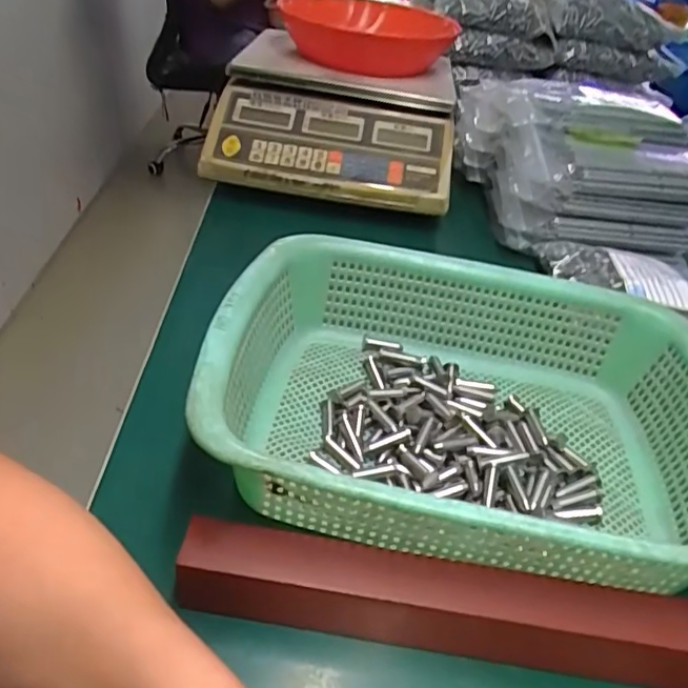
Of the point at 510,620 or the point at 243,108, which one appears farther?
the point at 243,108

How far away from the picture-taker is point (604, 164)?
549 millimetres

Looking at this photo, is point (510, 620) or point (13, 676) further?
point (510, 620)

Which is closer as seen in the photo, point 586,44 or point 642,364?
point 642,364

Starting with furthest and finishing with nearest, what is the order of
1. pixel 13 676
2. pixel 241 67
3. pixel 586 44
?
pixel 586 44 > pixel 241 67 > pixel 13 676

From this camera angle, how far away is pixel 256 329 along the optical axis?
0.356 meters

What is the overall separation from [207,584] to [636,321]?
0.321 meters

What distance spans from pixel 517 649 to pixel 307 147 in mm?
463

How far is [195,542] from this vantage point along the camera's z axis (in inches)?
10.58

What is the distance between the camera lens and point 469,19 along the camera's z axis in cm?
84.1

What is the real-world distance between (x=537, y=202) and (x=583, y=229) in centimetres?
5.5

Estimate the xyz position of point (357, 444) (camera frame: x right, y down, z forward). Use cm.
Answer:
(0.8, 6.1, 35.8)

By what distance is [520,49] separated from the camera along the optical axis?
837 mm

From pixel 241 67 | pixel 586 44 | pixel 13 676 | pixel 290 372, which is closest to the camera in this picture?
pixel 13 676

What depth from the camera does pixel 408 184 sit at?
59.6 cm

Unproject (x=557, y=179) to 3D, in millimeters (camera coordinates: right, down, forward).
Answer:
(196, -152, 546)

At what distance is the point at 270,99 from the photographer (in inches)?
22.86

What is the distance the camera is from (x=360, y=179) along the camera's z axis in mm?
593

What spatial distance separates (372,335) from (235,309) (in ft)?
0.450

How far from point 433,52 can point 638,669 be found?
24.91 inches

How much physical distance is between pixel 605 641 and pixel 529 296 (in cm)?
22.5

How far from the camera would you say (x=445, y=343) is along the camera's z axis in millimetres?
440

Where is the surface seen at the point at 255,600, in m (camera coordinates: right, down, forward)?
(-0.040, 0.116, 0.269)
